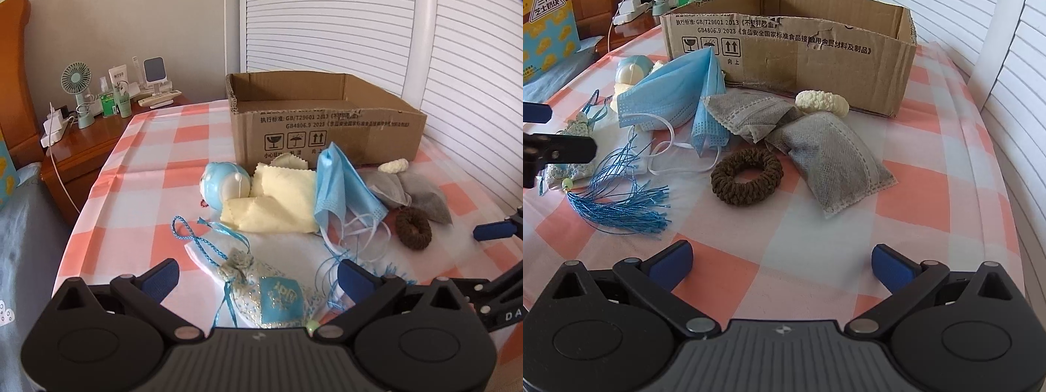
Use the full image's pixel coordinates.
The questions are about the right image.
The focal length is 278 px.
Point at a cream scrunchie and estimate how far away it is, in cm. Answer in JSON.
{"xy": [822, 102], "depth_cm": 20.6}
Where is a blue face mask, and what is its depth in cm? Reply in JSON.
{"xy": [677, 89], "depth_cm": 19.8}
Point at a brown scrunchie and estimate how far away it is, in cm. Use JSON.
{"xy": [748, 175], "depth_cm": 19.0}
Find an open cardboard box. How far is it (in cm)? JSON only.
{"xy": [792, 49], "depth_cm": 22.3}
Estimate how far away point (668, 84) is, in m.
0.190
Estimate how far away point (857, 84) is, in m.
0.227
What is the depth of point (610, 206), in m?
0.162
